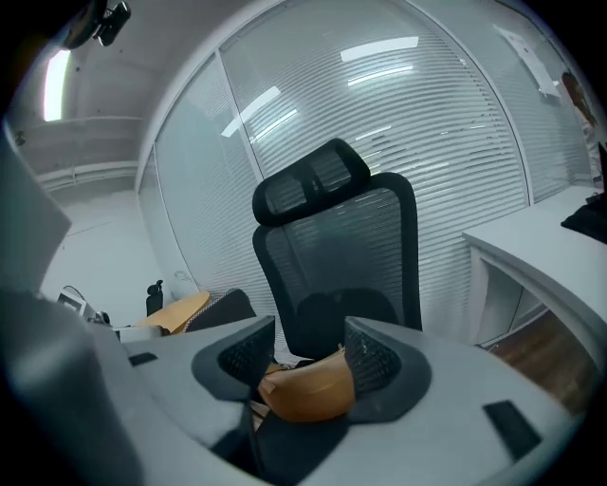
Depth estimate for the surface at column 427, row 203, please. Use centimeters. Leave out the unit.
38.3
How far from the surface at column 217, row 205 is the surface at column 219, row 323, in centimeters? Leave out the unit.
60.4
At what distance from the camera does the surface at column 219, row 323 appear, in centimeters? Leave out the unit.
46.6
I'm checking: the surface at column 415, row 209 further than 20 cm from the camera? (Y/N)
Y.
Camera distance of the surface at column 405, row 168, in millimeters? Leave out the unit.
381
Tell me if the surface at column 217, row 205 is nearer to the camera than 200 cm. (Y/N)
Y.
